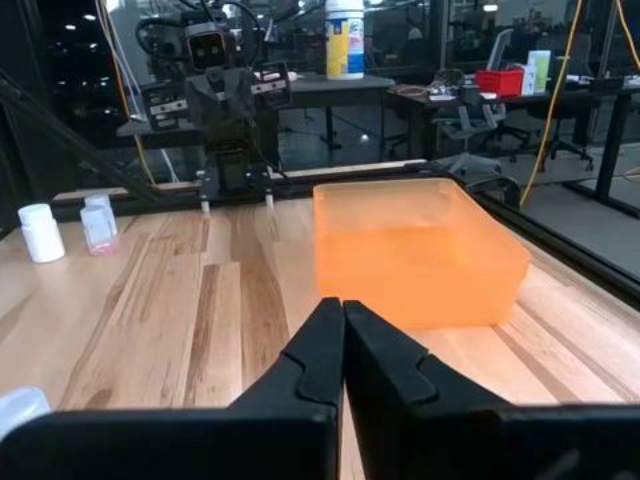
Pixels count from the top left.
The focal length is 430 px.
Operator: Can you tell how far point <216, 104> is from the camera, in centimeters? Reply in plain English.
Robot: From where the picture was taken, point <216, 104> is about 50.7 cm away.
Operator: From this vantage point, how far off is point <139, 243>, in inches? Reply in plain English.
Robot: From the viewpoint of this photo, point <139, 243> is 23.9 in away.
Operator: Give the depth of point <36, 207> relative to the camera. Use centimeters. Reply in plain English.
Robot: The distance between the lens and point <36, 207> is 55.3 cm.
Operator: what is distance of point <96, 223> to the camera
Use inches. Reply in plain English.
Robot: From where the picture was taken, point <96, 223> is about 22.6 in away.
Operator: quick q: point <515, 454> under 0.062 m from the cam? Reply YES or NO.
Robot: YES
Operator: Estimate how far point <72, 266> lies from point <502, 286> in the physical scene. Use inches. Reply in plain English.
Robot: Measured in 3D, the distance from point <502, 286> to point <72, 266> is 19.9 in.
